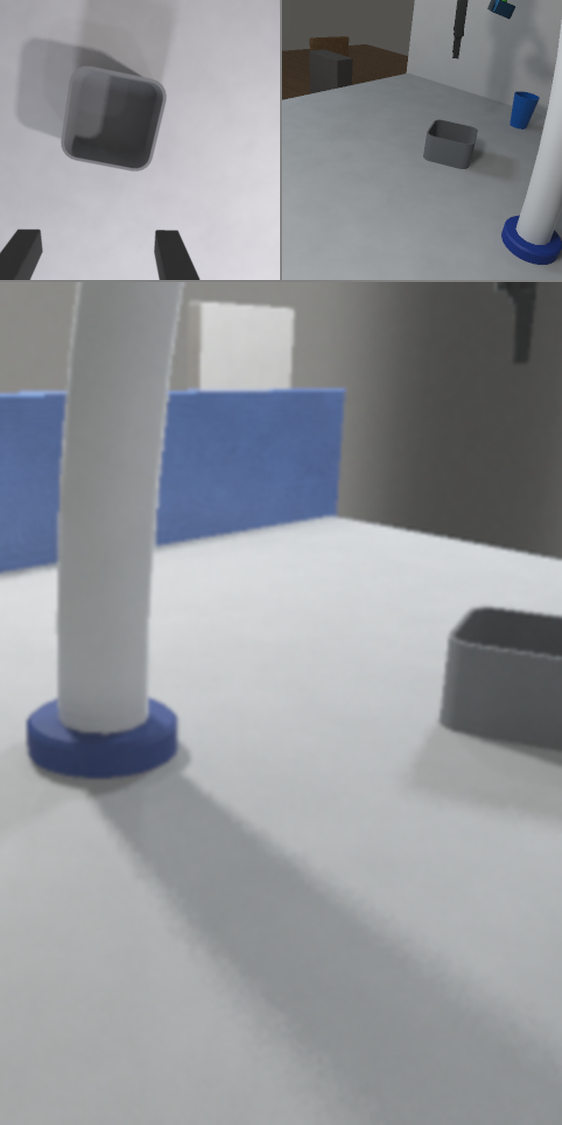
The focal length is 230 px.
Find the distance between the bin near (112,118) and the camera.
Around 30.8 cm.
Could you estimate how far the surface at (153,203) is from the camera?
Looks like 34.4 cm.
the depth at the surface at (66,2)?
Maybe 27.6 cm.
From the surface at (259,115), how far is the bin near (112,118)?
I'd say 19.9 cm.
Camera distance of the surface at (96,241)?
It's about 35.3 cm away.
